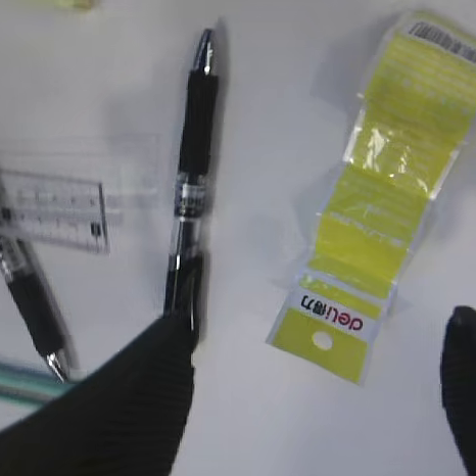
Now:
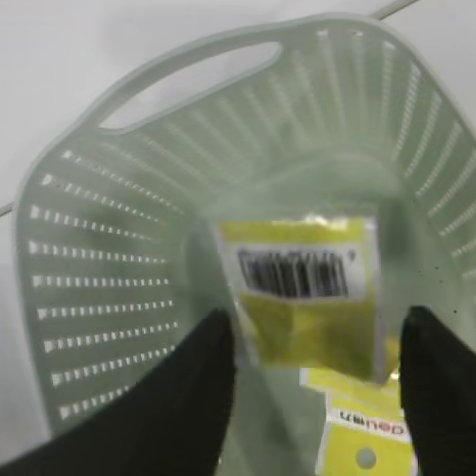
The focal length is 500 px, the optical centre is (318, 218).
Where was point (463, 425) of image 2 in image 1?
on the gripper
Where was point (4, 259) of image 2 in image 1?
out of view
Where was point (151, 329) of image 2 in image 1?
out of view
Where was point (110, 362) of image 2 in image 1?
out of view
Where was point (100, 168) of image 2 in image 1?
out of view
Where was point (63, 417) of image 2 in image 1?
out of view
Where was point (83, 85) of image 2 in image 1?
out of view
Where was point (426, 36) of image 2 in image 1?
out of view
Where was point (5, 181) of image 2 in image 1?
out of view
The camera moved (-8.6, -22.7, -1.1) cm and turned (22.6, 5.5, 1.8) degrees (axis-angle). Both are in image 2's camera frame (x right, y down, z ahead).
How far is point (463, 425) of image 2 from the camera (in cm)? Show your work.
Same point in image 1: it moves with the camera, so can't triangulate
Depth ~ 7.7 cm
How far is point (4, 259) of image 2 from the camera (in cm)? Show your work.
Same point in image 1: out of view, so can't triangulate
Depth ~ 27.1 cm
